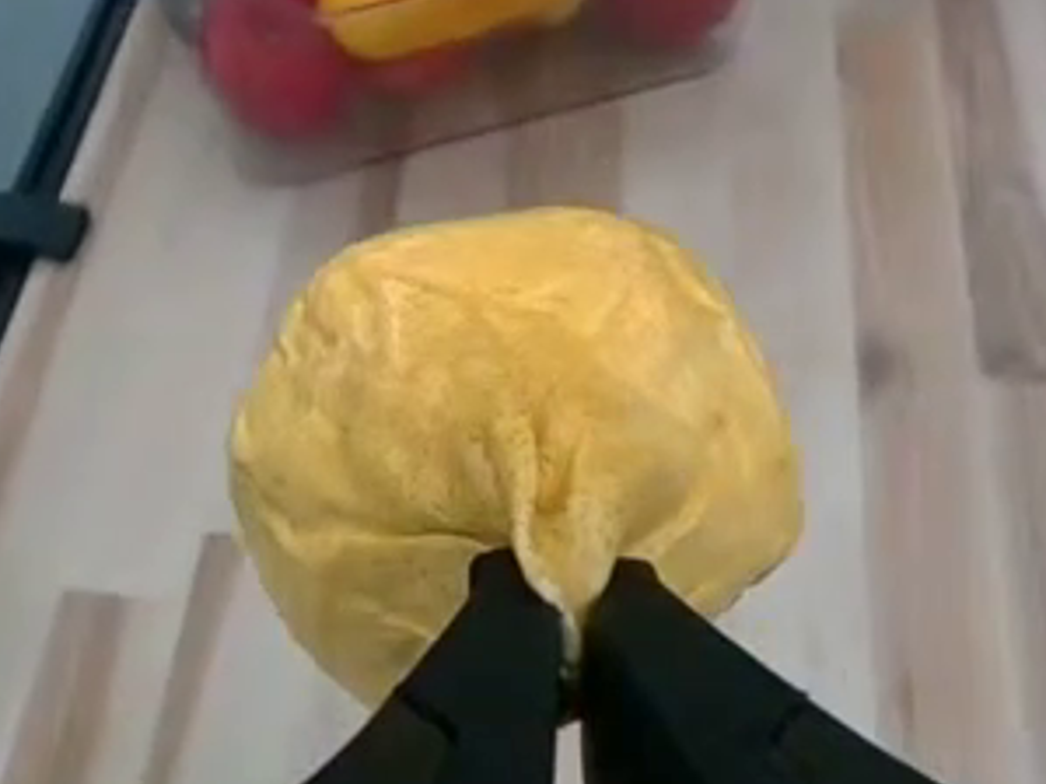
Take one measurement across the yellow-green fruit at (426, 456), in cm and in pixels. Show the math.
Real span ≈ 6.6 cm
Edges: (235, 506), (767, 369)
Span in the image = √((767 - 235)² + (506 - 369)²) = 549 px
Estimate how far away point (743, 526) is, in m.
0.12
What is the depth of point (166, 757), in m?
0.35
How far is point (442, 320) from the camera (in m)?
0.13
